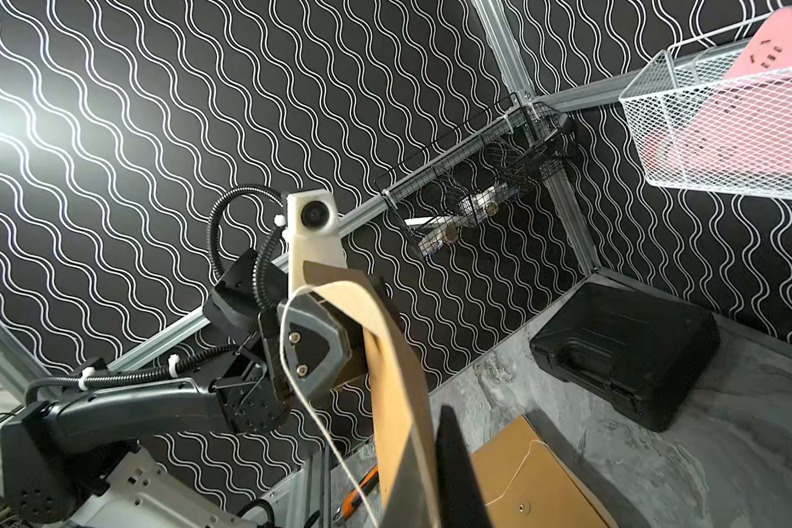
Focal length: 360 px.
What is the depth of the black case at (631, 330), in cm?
59.7
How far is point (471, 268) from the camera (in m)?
0.837
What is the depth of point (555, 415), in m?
0.594
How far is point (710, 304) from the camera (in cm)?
63.2
